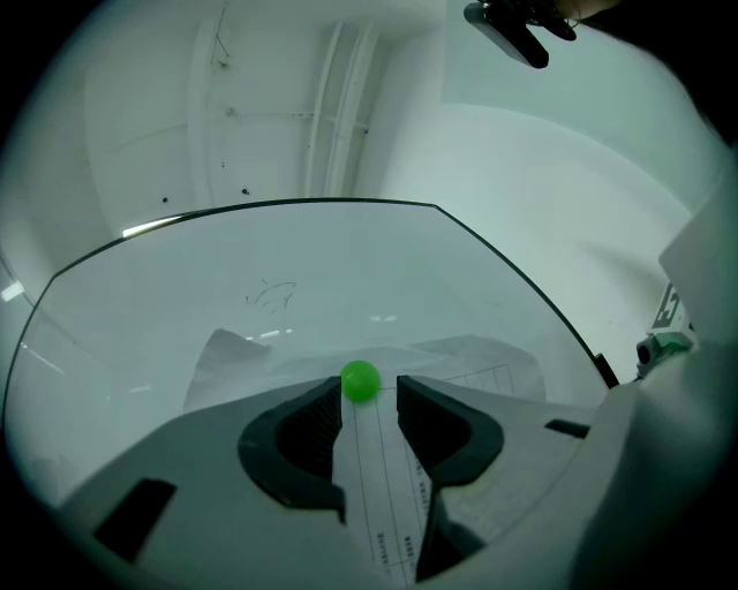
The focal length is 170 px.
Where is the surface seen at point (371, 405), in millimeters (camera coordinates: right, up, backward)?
(1, -82, -115)

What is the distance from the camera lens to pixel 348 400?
11.5 cm

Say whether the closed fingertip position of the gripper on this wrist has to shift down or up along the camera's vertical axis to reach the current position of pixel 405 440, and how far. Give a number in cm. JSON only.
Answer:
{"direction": "down", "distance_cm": 5.0}

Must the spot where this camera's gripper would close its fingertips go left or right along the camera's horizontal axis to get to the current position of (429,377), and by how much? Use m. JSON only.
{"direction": "right", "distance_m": 0.043}

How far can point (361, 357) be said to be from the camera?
14.0 centimetres

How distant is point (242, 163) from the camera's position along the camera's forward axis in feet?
4.486

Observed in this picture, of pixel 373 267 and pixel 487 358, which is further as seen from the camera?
pixel 373 267

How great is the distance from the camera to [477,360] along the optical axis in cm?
15.5

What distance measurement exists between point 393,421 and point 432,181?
4.474 feet

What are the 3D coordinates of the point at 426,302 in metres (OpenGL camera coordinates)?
(0.066, -0.010, -0.199)

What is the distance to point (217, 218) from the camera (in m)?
0.251

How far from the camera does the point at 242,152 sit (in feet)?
4.227

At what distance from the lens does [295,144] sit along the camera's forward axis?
143.4 cm

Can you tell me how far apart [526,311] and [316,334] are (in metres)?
0.312

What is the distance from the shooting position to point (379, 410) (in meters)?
0.113

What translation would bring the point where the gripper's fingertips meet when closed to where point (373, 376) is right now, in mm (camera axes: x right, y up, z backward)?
(-6, -9, -15)

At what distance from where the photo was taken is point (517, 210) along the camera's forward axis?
652mm

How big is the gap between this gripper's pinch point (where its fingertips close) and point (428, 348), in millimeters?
66

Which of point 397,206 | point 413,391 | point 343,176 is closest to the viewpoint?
point 413,391

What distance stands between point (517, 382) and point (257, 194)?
249.2 cm

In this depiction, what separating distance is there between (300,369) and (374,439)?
74 mm

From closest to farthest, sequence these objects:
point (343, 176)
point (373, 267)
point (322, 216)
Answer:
1. point (373, 267)
2. point (322, 216)
3. point (343, 176)

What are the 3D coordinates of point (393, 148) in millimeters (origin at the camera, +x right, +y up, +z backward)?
(217, 1335, -1311)

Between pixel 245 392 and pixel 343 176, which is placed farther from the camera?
pixel 343 176

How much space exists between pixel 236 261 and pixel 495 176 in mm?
1132

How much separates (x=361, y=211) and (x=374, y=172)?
5.536ft
